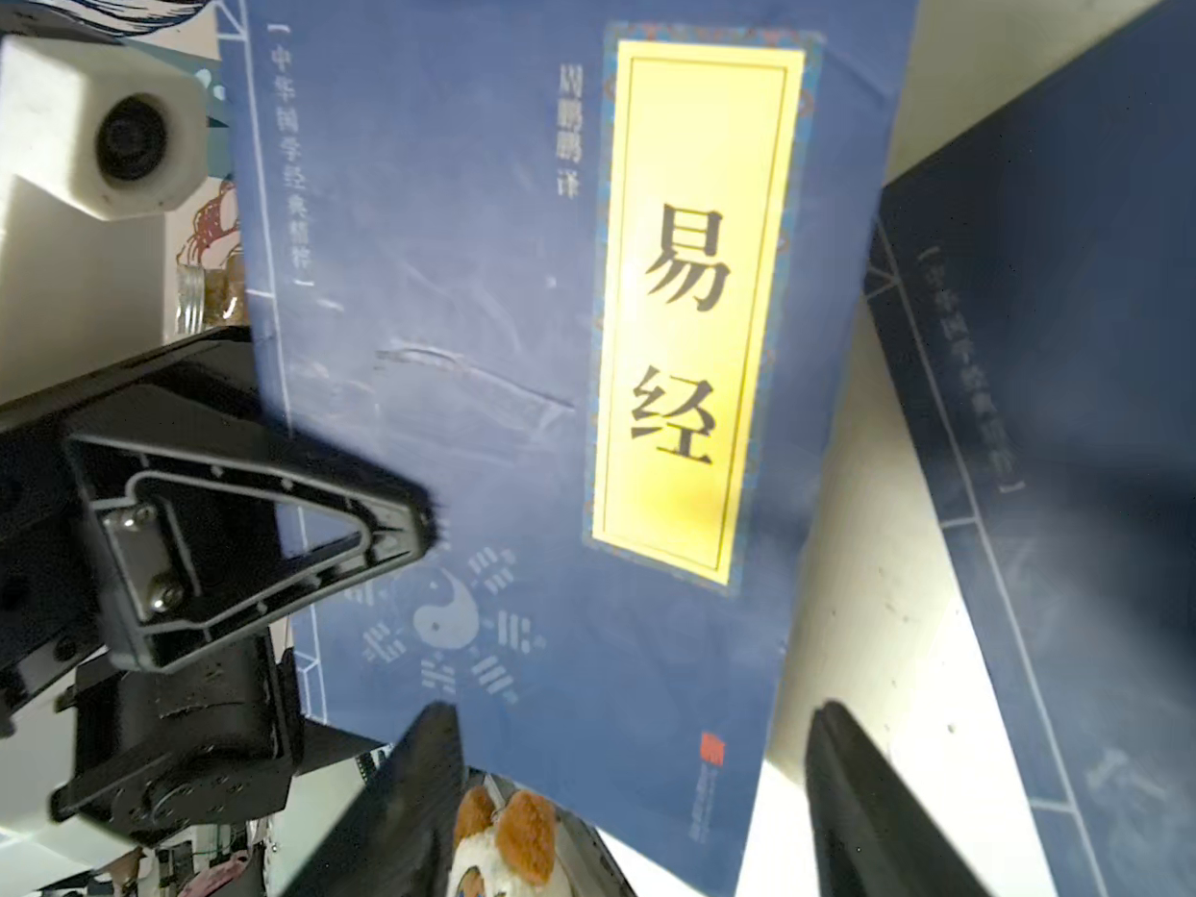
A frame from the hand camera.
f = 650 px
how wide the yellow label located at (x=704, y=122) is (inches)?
1.2 inches.

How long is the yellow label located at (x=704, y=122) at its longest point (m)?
0.092 meters.

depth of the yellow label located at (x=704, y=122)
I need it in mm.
105 millimeters.

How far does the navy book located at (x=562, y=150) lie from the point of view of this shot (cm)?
11.5 centimeters.

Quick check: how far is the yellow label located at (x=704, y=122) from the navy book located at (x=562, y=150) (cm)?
2.6 centimeters.

